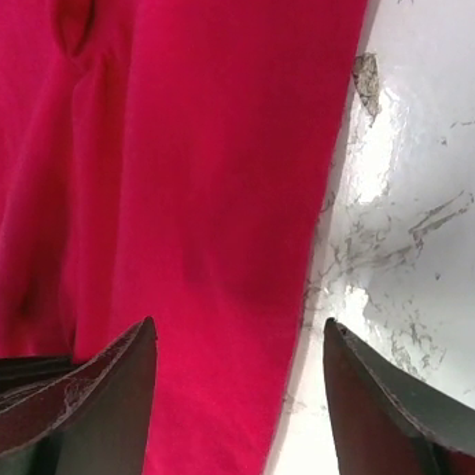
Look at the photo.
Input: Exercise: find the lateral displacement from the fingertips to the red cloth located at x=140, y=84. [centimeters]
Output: Left 2.9 cm.
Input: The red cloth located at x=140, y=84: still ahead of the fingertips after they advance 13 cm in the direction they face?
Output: Nope.
